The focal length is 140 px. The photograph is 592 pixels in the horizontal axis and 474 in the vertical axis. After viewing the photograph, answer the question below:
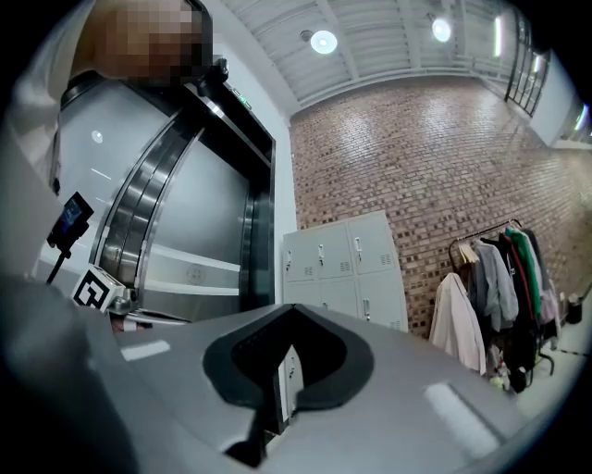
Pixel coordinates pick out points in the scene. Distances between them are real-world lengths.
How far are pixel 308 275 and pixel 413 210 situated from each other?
4.075 ft

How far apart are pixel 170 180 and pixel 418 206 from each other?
2197mm

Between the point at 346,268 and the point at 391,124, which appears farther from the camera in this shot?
the point at 391,124

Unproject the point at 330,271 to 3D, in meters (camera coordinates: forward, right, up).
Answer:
(1.033, 0.262, -0.280)

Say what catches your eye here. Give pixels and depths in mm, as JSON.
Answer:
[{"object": "lockers", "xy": [342, 263], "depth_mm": 1010}]

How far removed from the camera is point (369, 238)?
0.963 m

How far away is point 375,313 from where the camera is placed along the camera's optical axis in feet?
2.614

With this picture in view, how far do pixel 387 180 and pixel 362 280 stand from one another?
1.189 m

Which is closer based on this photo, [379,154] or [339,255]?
[339,255]

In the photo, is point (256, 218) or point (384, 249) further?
point (256, 218)

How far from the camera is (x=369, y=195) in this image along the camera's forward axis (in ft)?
4.735

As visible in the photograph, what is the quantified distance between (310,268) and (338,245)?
0.295 metres

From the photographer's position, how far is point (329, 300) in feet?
3.173

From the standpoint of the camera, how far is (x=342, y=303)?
0.919m

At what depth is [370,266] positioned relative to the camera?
90.7 centimetres

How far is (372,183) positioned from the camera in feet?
4.777

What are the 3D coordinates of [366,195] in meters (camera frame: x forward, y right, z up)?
(1.460, 0.799, 0.446)

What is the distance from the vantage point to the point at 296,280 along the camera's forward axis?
1155 millimetres
